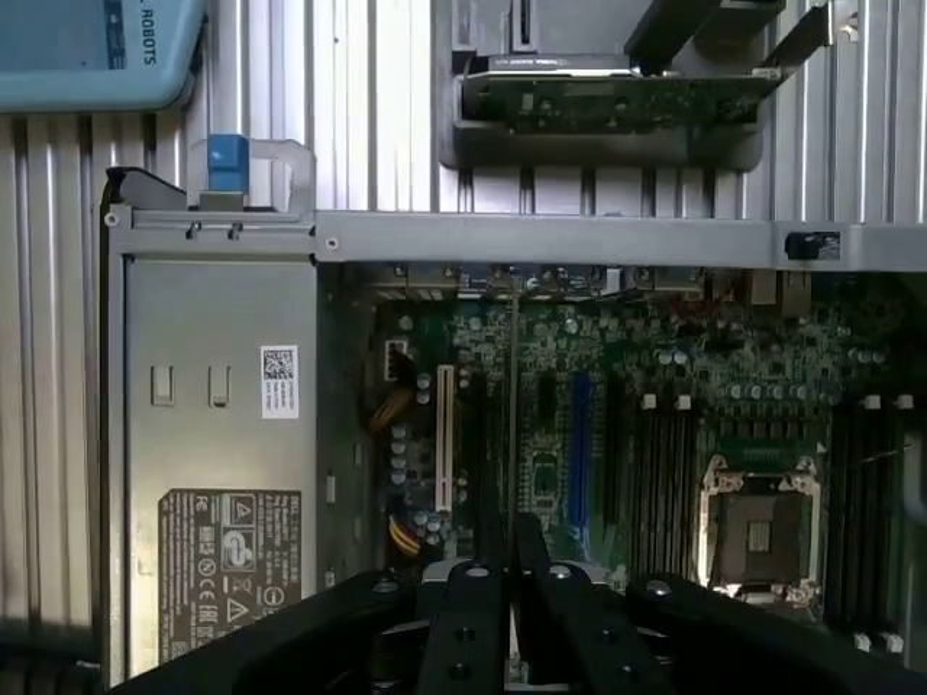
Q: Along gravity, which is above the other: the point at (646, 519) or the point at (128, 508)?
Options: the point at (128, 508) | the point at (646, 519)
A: the point at (128, 508)
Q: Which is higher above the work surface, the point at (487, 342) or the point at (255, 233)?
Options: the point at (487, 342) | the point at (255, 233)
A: the point at (255, 233)
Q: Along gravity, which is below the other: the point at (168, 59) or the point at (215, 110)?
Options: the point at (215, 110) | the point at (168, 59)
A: the point at (215, 110)
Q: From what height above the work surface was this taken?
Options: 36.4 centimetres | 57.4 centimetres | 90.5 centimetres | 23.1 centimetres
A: 36.4 centimetres
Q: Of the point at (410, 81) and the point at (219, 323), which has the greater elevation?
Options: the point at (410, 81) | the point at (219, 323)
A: the point at (219, 323)
